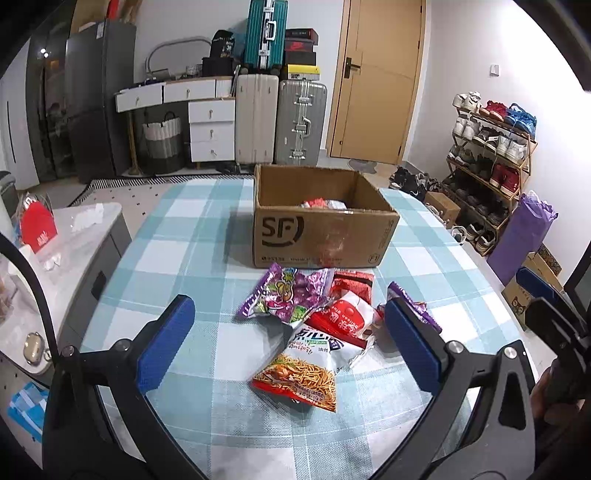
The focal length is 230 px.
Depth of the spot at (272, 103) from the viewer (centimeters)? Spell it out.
One hundred sixty-nine centimetres
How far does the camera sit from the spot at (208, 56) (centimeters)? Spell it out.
One hundred forty-five centimetres
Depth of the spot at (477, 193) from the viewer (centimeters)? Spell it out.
One hundred fifty-one centimetres
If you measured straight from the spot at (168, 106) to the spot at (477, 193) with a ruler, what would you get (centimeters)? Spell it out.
Two hundred eighty-seven centimetres
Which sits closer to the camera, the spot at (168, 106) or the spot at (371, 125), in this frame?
The spot at (168, 106)
